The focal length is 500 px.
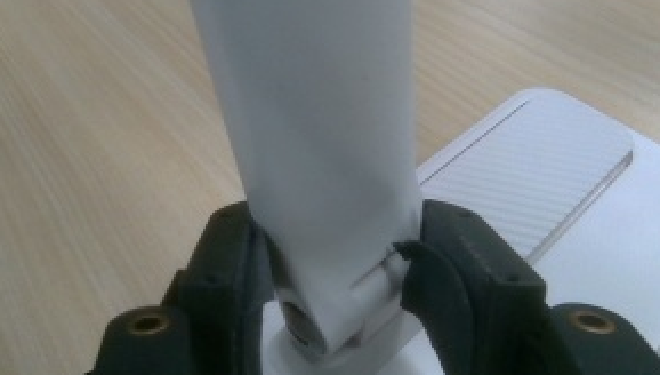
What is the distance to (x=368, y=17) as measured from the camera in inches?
2.58

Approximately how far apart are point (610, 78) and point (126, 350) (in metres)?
0.243

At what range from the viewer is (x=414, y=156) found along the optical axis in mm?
88

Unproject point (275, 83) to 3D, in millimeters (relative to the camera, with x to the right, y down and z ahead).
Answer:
(-7, -14, 66)

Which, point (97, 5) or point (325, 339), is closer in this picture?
point (325, 339)

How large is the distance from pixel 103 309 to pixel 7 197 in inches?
2.56

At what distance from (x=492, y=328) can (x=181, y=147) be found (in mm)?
150

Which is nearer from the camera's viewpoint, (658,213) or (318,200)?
(318,200)

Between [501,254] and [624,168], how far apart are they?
11.4 cm

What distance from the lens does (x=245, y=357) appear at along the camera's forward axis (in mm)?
71

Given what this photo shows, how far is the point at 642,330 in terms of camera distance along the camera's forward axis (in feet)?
0.435

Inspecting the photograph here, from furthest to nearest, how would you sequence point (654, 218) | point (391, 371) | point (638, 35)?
point (638, 35), point (654, 218), point (391, 371)

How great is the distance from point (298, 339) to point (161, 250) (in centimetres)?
8.4

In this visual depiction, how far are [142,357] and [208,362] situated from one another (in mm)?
12

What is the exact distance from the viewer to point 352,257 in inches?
3.34

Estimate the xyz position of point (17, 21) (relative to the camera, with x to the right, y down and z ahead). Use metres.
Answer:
(-0.164, -0.087, 0.252)

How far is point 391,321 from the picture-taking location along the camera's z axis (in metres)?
0.097

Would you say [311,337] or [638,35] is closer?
[311,337]

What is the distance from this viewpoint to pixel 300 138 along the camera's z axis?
0.233ft

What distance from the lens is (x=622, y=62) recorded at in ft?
0.802

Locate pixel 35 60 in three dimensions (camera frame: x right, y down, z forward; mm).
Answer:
(-140, -60, 229)

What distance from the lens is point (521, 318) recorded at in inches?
2.84

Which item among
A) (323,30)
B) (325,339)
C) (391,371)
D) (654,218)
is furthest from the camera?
(654,218)
